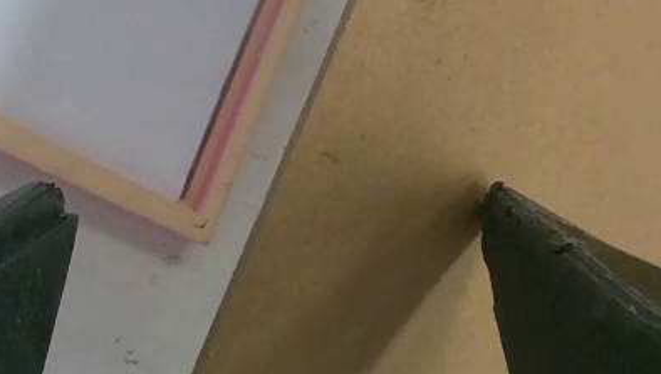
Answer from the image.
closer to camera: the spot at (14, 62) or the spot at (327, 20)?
the spot at (14, 62)
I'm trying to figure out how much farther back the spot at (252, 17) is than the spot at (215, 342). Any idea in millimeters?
~349 millimetres
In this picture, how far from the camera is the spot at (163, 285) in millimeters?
~444 millimetres
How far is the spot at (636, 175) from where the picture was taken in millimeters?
~181 millimetres
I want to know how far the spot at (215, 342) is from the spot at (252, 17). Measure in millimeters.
~377 millimetres
